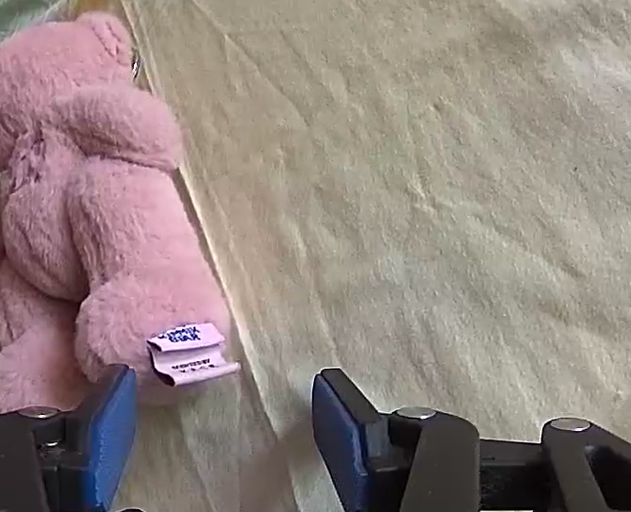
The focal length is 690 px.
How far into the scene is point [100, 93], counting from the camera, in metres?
around 0.210 m
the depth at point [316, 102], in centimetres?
around 20.6 cm
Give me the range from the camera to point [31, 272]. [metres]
around 0.209 m
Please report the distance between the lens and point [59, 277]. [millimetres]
around 206 mm
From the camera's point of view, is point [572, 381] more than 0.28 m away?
no
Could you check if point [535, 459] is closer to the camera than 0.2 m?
yes
